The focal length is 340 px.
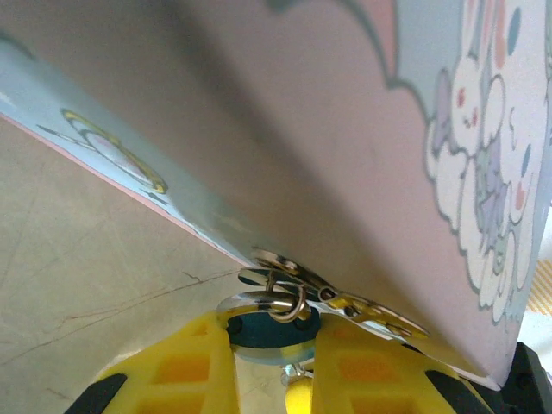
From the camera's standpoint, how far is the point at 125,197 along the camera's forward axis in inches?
3.41

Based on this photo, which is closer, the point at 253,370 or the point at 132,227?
the point at 132,227

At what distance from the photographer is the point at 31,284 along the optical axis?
7.4 cm

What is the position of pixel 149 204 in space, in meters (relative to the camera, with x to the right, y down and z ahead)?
(-0.032, -0.001, 0.089)

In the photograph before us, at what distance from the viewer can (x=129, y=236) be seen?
8.9 cm

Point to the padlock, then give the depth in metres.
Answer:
[258,335], 0.082 metres

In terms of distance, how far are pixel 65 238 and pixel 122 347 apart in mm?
34

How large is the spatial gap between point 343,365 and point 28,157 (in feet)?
0.255

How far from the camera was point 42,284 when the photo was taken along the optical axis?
0.248 ft

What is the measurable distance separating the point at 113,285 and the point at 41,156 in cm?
3.6

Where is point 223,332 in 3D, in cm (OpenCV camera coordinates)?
(-1.1, 2.9, 8.0)

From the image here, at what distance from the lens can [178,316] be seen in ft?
0.338

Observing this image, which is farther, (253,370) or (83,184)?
(253,370)

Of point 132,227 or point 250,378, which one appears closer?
point 132,227

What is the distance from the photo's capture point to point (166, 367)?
0.226ft

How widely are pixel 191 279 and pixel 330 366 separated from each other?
0.177ft

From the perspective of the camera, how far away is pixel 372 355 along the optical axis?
7.0 centimetres

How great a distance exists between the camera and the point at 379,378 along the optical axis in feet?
0.203
